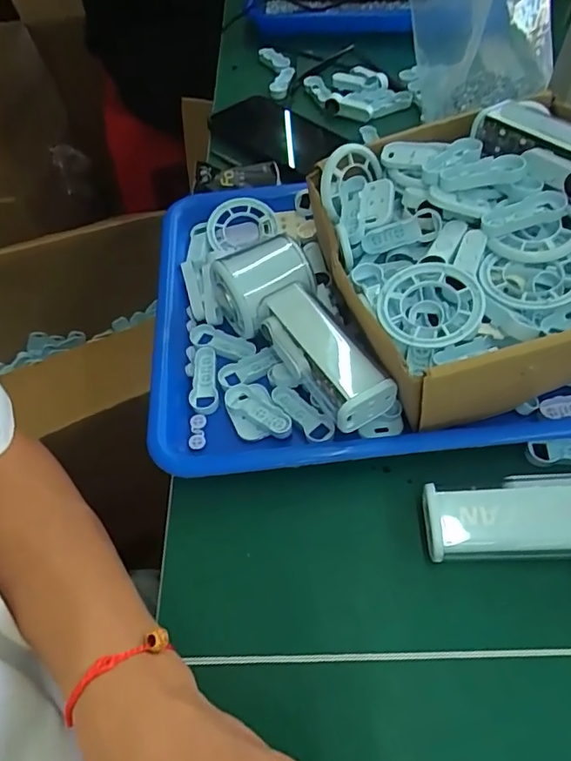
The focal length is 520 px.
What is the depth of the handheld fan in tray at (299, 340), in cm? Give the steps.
Edges: (240, 250), (362, 427)
True size ≈ 14.0 cm
Size in the image = √((362 − 240)² + (427 − 250)²) = 215 px
Distance from the camera = focal length × true size / size in the image = 520 × 14.0 / 215 = 33.9 cm
